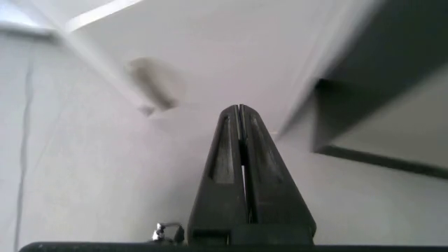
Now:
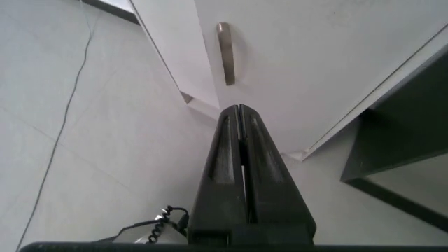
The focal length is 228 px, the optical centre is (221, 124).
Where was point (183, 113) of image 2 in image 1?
[149, 125]
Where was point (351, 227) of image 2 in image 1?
[331, 192]
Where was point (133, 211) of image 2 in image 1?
[122, 237]
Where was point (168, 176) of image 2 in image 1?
[149, 191]
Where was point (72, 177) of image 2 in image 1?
[48, 220]
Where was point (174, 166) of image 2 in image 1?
[153, 180]
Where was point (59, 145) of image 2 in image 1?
[24, 191]
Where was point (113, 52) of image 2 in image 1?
[59, 80]
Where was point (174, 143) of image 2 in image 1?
[147, 157]
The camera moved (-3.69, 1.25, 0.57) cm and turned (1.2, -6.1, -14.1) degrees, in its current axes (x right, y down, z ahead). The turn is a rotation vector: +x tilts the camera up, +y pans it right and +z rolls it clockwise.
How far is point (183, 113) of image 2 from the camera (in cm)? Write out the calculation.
Match in image 1: (149, 125)
Lens distortion: small
With the camera's turn undone = (149, 125) rotated by (-1.2, 6.1, 14.1) degrees = (176, 115)
Shift in x = 176 - 183 = -7 px, too small to triangulate
Depth by eye ≈ 104.7 cm
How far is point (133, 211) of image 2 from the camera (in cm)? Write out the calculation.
Match in image 1: (122, 237)
Lens distortion: small
With the camera's turn undone = (122, 237) rotated by (-1.2, 6.1, 14.1) degrees = (125, 214)
Shift in x = 125 - 133 = -8 px, too small to triangulate
Depth by eye ≈ 96.9 cm
